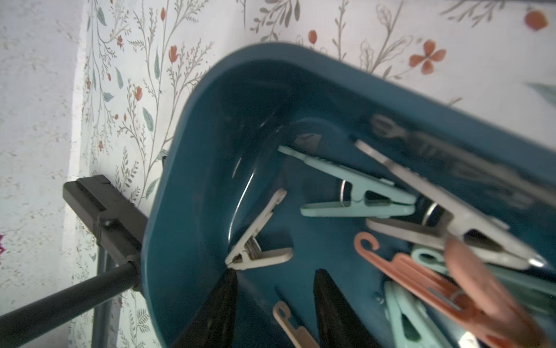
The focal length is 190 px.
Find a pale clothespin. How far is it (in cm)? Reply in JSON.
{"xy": [421, 335], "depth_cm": 9.3}
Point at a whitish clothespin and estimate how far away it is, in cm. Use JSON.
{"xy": [246, 256], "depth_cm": 14.3}
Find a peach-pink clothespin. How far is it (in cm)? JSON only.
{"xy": [479, 297], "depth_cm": 7.4}
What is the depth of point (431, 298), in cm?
9.3
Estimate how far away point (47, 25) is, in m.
0.29
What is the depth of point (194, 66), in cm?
18.1
